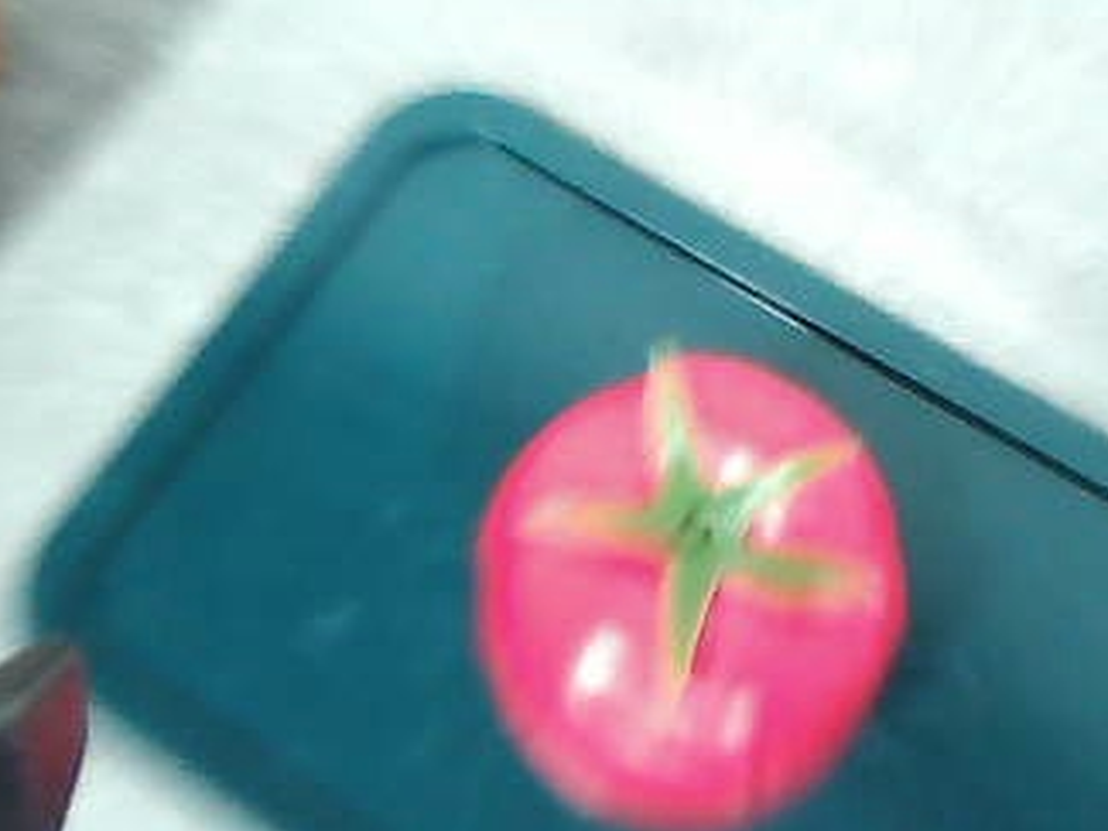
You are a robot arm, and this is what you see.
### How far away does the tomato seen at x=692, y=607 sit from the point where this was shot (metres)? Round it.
roughly 0.25 m

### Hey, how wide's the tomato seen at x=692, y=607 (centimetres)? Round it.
roughly 8 cm

